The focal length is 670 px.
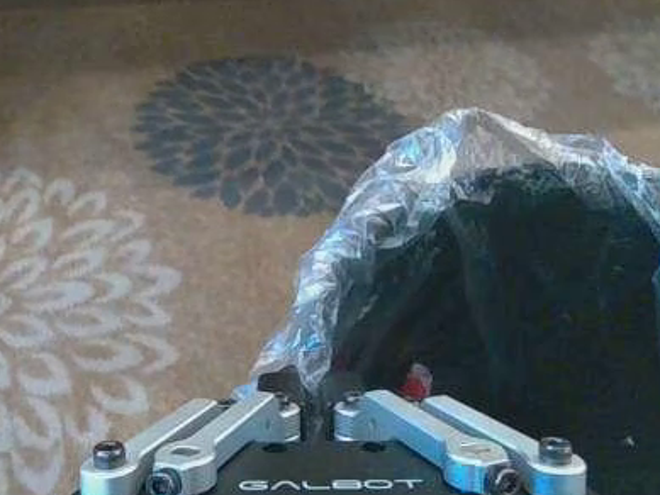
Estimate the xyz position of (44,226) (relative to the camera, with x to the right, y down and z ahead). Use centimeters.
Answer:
(-31.4, -2.3, 71.4)

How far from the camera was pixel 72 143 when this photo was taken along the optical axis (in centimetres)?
82.1

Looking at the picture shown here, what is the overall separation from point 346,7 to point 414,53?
18.5 centimetres

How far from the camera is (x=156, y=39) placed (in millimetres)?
1034

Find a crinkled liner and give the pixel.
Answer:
[475,182]

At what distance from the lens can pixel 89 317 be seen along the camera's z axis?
638 millimetres

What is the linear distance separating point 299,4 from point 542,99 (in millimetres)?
454

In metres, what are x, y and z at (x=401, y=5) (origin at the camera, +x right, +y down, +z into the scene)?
(0.131, -0.448, 1.240)

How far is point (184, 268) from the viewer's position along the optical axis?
0.70 meters

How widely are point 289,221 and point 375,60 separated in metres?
0.43

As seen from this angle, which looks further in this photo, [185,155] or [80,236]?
[185,155]

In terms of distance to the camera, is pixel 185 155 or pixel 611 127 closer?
pixel 185 155

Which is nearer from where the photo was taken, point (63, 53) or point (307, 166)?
point (307, 166)

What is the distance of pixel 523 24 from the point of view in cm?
125.3

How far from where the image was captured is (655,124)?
1056 mm

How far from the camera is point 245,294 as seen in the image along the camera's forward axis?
2.264 ft

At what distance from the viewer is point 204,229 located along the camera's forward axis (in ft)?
2.46

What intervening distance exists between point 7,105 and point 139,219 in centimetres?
28.9
